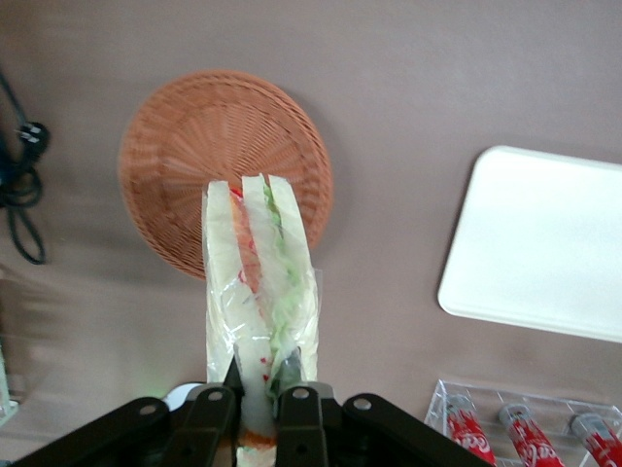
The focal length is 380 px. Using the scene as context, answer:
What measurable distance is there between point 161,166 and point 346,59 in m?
0.302

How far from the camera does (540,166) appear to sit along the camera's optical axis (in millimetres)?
527

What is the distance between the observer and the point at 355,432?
10.4cm

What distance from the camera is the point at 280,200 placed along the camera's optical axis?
17.6 cm

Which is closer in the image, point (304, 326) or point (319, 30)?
point (304, 326)

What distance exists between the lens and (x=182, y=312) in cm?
64.9

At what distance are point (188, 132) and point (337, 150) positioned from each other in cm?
21.5

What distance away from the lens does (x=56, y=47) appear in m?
0.524

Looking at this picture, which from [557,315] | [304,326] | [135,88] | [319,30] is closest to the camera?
[304,326]

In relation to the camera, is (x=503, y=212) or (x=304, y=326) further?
(x=503, y=212)

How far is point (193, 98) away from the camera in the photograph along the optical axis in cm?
50.4

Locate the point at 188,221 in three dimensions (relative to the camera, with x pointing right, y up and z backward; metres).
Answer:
(-0.192, 0.026, -0.575)

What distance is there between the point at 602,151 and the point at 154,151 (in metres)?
0.627

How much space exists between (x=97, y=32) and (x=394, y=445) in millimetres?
623

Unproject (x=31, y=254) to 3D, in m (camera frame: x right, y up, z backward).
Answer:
(-0.473, -0.027, -0.629)

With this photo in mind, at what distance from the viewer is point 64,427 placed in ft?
2.468

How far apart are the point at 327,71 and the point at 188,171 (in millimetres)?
244

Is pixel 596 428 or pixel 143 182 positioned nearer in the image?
pixel 143 182

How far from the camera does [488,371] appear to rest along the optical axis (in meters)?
0.644

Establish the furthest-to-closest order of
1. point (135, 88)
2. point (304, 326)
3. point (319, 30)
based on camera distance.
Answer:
point (135, 88) → point (319, 30) → point (304, 326)

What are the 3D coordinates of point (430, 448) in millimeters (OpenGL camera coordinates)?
(28, -51, -91)

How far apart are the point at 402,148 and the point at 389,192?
6.5 centimetres

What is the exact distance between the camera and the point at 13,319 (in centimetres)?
67.7
